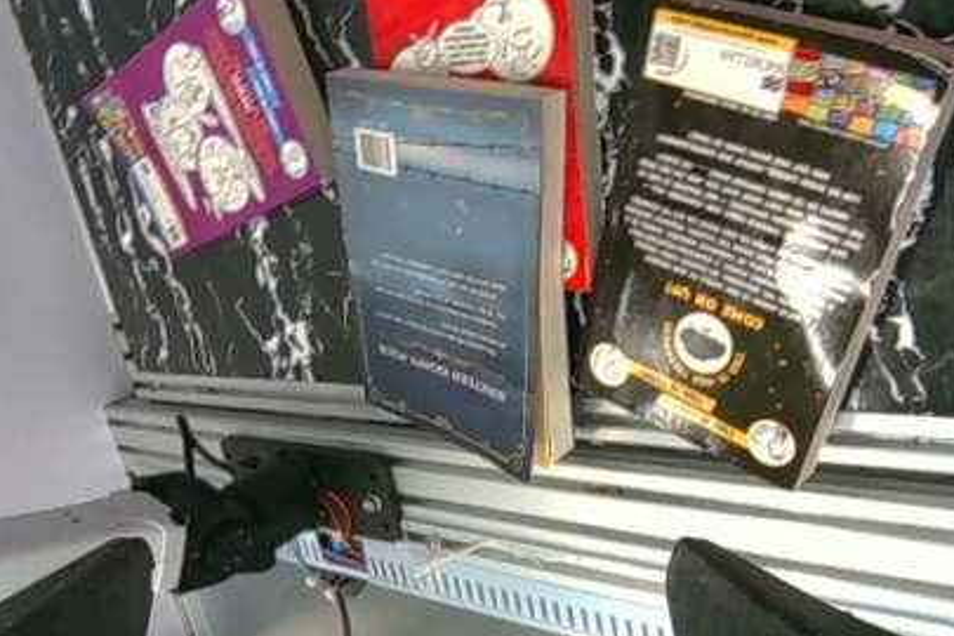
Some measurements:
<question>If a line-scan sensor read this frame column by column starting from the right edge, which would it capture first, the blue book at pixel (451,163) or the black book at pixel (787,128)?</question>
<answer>The black book.</answer>
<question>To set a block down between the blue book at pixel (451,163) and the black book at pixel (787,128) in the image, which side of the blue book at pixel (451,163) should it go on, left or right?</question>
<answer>Right.</answer>
